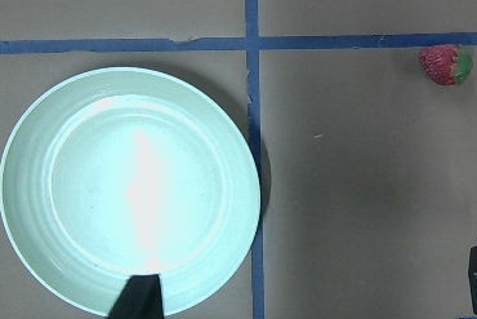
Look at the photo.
up or down in the cam view to aim at the red strawberry at (447, 63) -> up
is the red strawberry at (447, 63) more right than the gripper fingers -> yep
Would moving the gripper 28 in in its pointing direction leave it still before the red strawberry at (447, 63)? -> nope
